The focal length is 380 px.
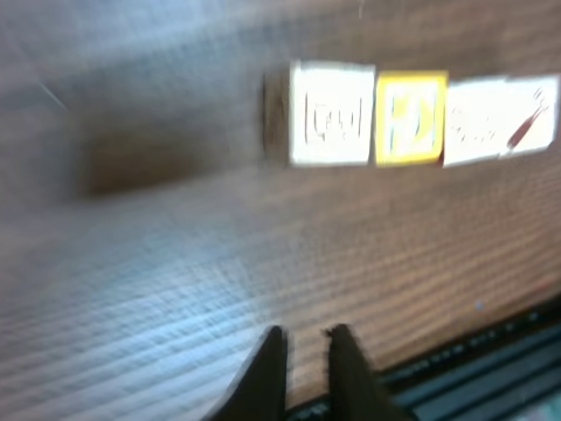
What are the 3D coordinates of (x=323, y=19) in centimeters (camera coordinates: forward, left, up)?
(14.2, -1.6, 7.2)

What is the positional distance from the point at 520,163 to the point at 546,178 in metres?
0.03

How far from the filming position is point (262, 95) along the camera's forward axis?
142 mm

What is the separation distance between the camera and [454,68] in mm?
166

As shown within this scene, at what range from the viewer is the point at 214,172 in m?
0.14

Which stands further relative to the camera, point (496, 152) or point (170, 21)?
point (496, 152)

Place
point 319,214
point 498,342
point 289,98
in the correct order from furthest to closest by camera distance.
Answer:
point 498,342, point 319,214, point 289,98

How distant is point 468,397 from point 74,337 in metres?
0.20

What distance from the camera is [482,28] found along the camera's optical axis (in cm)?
16.6

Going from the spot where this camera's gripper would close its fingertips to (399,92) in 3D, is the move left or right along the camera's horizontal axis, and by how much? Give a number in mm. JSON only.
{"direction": "right", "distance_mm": 36}

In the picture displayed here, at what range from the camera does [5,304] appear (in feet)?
0.44

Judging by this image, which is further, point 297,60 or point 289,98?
point 297,60

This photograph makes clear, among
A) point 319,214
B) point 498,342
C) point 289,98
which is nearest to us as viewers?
point 289,98

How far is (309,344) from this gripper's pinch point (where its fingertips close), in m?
0.09

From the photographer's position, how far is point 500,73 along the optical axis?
0.17 meters

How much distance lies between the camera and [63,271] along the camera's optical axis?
136mm

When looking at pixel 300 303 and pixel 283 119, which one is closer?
pixel 283 119

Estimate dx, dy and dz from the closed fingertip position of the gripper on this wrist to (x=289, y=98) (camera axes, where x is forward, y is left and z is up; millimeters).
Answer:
(22, 2, 68)

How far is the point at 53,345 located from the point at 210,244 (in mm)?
67

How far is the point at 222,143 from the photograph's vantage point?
14.3 centimetres

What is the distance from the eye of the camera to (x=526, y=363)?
21.3 cm

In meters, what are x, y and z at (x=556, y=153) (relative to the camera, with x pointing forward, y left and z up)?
(0.202, -0.154, 0.032)

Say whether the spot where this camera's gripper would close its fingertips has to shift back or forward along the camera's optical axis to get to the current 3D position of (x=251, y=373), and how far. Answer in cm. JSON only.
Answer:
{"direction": "back", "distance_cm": 2.5}

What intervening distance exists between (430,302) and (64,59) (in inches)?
7.58

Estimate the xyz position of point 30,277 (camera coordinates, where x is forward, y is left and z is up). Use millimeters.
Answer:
(134, 85, -23)

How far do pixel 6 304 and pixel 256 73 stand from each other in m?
0.12

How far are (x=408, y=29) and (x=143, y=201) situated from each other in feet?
0.41
